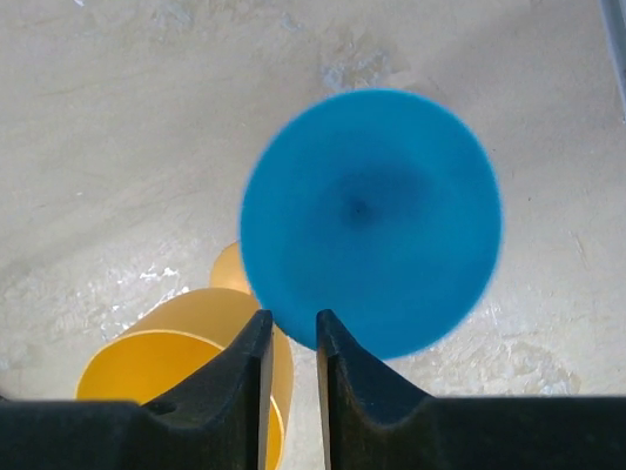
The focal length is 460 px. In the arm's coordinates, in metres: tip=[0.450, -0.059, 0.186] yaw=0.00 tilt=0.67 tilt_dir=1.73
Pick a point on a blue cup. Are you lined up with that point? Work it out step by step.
Blue cup: pixel (371, 221)
Spot straight below the gripper: (327, 233)
Gap right in the image ~ 0.026 m
Gap up in the image ~ 0.025 m
Image right, in the arm's axes = (cos(yaw), sin(yaw)) = (cos(0.00), sin(0.00)) = (1.000, 0.000)
Image up, in the arm's axes = (-sin(yaw), cos(yaw)) = (0.000, 1.000)
Move = gap right * image right + gap up * image up = 0.026 * (1.000, 0.000) + 0.025 * (0.000, 1.000) = (0.026, 0.025) m
Goal = tip + move = (0.450, -0.059) + (0.026, 0.025) = (0.476, -0.034) m
Length of the move = sqrt(0.026**2 + 0.025**2) = 0.036 m
Lined up (within 0.02 m)? 0.036 >= 0.02, so no
